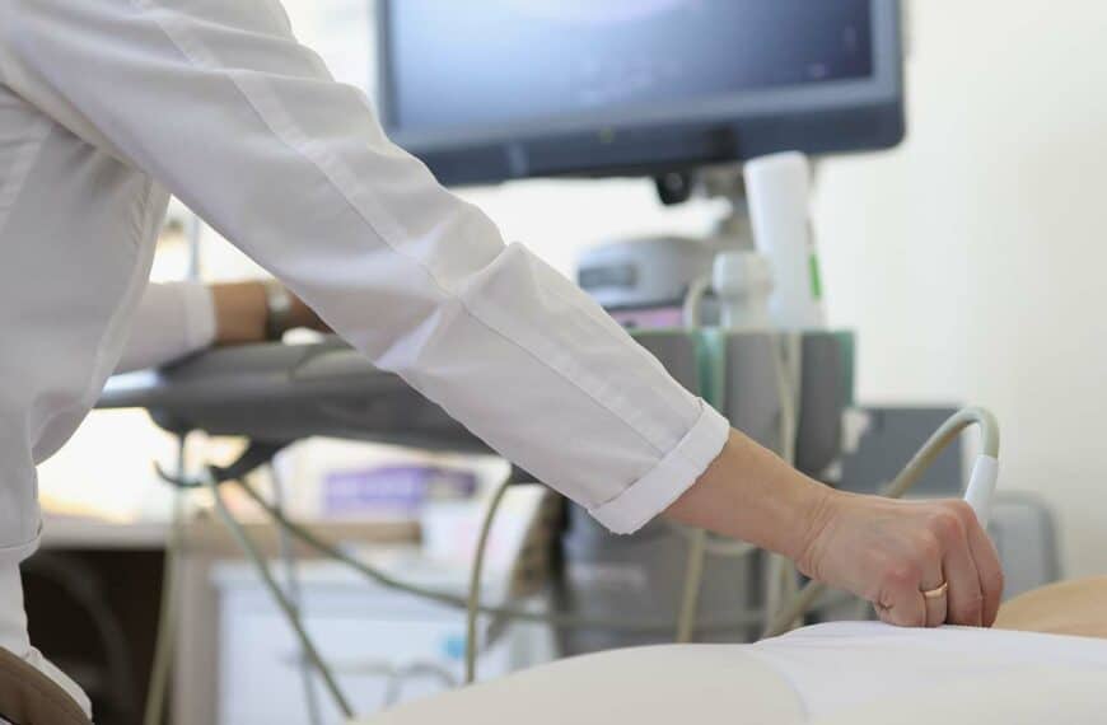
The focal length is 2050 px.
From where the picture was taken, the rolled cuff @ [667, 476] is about 154 cm away.
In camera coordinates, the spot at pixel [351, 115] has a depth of 156 cm.
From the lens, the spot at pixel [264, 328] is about 228 cm away.
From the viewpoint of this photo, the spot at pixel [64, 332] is 163 cm away.
